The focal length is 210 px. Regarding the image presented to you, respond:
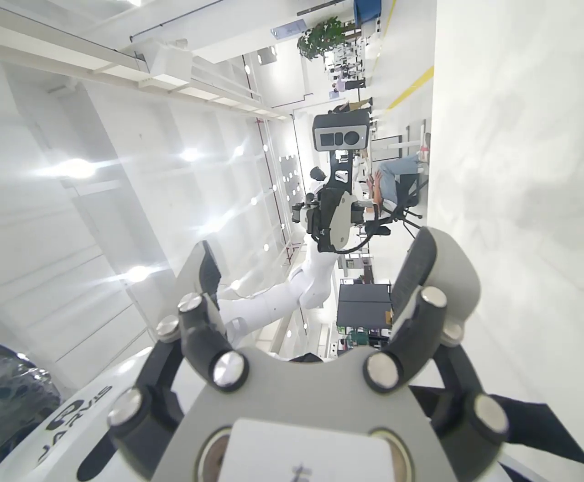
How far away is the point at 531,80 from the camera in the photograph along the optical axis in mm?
197

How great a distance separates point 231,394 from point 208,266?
0.059 meters

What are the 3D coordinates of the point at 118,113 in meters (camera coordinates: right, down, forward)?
(-3.665, -2.138, 3.902)

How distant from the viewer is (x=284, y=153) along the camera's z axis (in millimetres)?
7504

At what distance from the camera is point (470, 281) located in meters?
0.073

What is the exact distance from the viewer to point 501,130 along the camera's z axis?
9.54 inches

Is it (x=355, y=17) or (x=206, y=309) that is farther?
(x=355, y=17)

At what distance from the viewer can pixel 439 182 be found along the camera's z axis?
0.418 metres

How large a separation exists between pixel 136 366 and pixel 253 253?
6.422 metres

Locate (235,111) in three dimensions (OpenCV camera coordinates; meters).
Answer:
(-2.337, -3.567, 6.354)

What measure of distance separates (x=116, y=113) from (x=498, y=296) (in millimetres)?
5774

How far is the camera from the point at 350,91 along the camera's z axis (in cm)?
617.1

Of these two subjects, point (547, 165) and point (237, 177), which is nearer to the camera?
point (547, 165)

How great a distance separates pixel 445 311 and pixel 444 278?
12 millimetres

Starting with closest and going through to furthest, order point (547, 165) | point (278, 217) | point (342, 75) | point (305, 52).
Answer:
point (547, 165) → point (305, 52) → point (342, 75) → point (278, 217)

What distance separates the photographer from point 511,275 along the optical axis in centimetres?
23.6

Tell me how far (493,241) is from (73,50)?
18.567 feet

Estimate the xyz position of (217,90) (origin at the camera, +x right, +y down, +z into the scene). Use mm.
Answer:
(-2390, -3517, 5280)

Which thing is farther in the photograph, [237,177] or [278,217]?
[278,217]

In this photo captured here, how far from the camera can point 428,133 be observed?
221.6cm

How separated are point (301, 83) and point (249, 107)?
1.847 metres

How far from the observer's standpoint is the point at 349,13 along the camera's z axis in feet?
14.099

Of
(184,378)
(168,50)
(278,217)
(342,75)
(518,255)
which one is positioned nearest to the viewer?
(518,255)
